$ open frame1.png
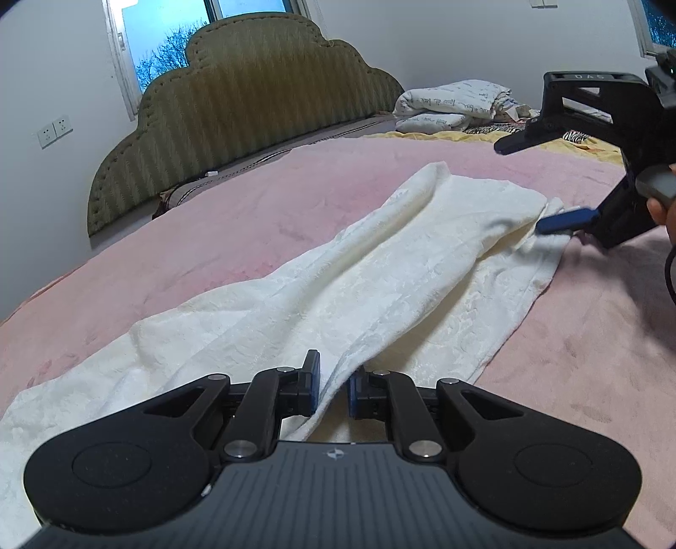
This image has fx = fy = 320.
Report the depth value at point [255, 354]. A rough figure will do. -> 0.17 m
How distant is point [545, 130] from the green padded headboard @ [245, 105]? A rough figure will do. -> 1.41 m
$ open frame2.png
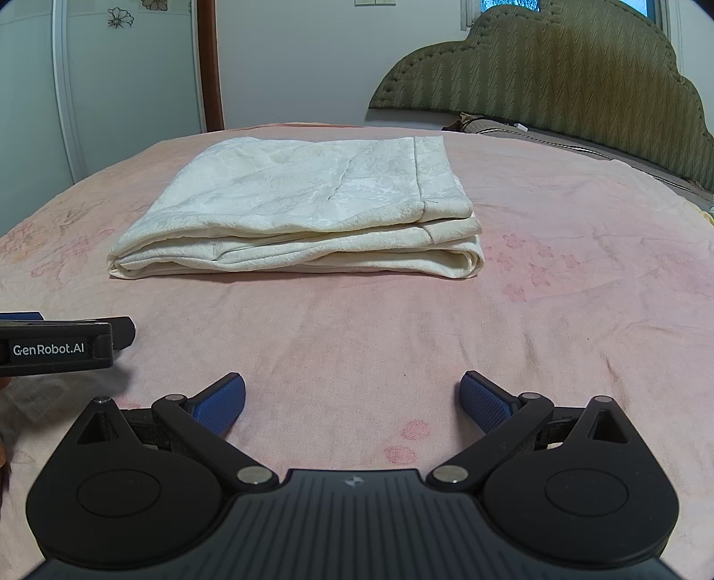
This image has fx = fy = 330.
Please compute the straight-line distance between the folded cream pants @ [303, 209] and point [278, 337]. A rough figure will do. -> 0.10 m
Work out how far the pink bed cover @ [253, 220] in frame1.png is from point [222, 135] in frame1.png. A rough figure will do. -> 1.12 m
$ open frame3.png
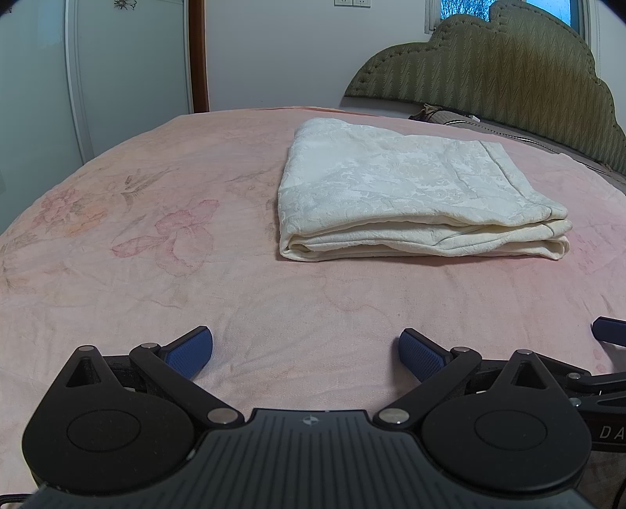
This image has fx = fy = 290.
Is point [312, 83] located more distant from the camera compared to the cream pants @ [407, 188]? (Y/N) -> Y
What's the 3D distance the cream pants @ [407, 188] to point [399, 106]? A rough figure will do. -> 1.21 m
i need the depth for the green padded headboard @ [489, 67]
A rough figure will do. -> 0.95 m
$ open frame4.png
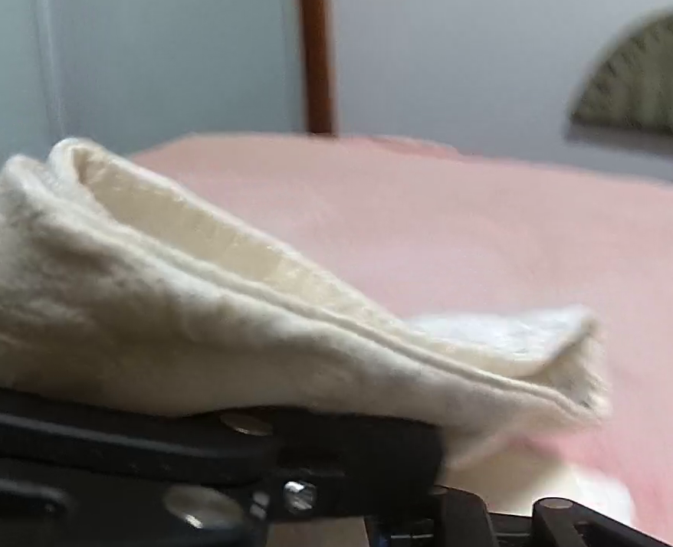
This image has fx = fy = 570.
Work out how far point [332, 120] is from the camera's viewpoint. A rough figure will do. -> 1.62 m
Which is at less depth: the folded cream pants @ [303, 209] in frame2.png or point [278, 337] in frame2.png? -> point [278, 337] in frame2.png
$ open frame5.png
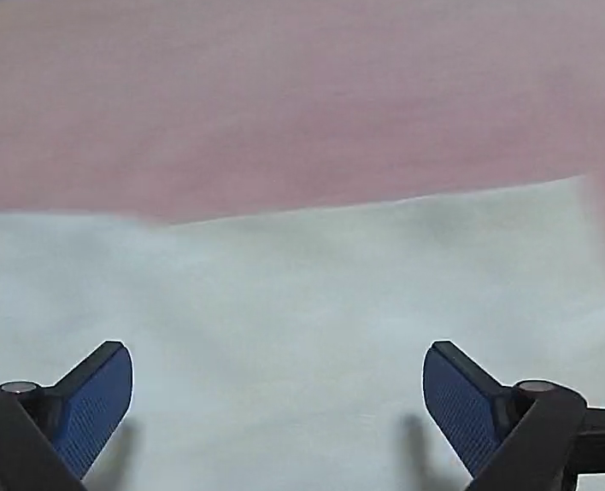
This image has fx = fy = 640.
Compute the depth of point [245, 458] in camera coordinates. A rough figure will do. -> 0.17 m
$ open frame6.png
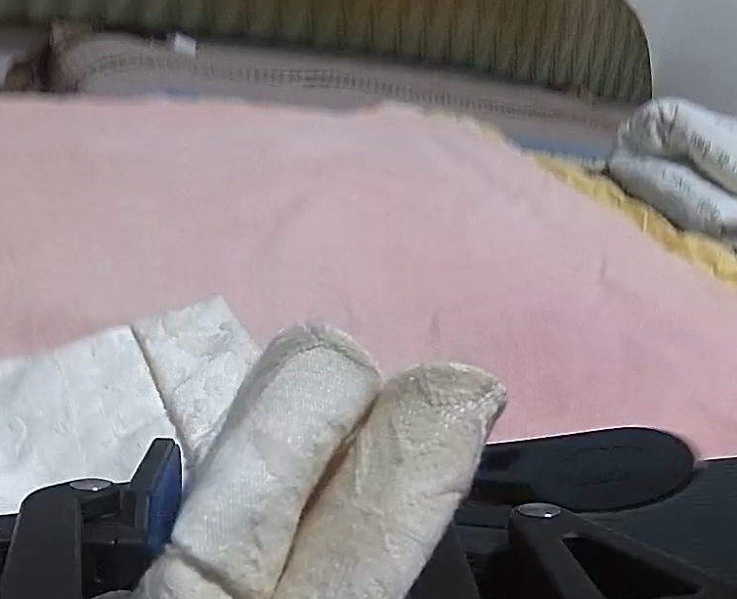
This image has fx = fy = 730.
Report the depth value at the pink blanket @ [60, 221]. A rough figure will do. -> 0.42 m
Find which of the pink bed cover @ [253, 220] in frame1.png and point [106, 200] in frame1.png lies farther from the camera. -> point [106, 200] in frame1.png
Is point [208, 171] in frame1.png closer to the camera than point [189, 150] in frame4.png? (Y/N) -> N
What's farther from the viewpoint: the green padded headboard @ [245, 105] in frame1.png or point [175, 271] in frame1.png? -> the green padded headboard @ [245, 105] in frame1.png
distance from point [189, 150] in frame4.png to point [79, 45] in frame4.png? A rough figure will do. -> 0.53 m
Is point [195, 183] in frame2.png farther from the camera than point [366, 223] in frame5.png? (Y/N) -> Y
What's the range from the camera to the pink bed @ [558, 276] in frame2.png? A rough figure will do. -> 0.22 m
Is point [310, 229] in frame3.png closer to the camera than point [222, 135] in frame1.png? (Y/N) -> Y
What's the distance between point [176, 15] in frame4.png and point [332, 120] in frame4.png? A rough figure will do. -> 0.57 m
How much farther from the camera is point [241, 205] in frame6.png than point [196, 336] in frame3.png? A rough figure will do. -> 0.37 m
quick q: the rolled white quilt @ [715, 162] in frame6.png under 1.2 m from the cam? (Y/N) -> Y
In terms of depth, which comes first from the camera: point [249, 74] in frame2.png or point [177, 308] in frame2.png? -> point [177, 308] in frame2.png
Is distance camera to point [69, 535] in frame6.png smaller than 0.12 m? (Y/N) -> Y
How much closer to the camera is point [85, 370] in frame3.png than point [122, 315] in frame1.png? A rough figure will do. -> 0.21 m
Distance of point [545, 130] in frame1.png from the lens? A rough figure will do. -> 0.18 m
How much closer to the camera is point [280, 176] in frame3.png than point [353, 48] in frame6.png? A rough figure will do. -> 1.21 m
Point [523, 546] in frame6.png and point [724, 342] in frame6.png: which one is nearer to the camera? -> point [523, 546] in frame6.png
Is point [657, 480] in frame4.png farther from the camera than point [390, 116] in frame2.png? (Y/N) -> N
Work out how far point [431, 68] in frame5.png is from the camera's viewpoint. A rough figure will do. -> 0.36 m
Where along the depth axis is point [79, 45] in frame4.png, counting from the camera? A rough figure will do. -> 1.03 m
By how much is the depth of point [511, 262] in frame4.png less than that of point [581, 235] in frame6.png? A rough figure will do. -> 0.24 m
